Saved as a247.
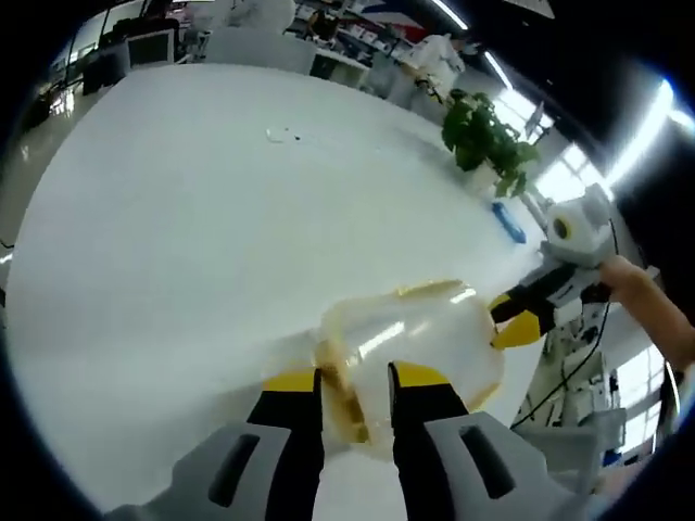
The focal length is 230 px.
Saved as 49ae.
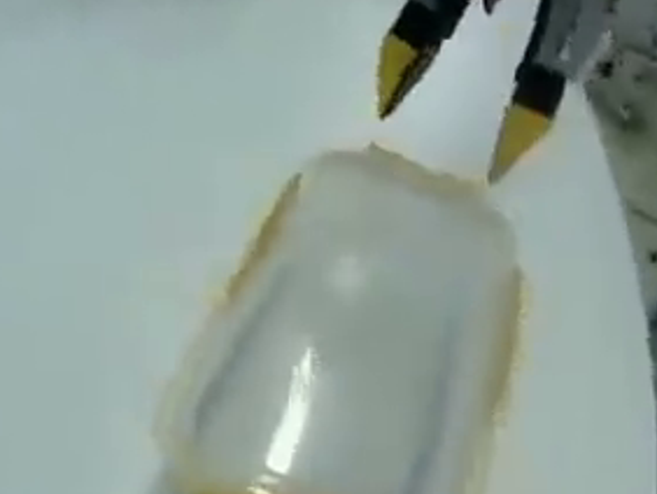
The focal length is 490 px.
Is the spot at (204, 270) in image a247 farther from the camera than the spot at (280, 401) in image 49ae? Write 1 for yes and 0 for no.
0
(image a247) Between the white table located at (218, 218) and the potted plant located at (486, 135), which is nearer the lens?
white table
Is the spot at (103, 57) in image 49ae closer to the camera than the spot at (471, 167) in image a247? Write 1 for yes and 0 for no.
1
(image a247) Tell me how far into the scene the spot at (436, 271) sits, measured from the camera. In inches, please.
13.0
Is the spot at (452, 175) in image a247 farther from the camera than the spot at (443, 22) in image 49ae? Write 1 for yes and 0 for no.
1
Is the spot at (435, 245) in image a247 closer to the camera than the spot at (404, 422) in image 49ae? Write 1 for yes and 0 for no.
0
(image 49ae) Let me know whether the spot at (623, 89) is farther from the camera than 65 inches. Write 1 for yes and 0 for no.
1
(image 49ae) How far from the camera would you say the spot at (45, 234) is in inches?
10.2
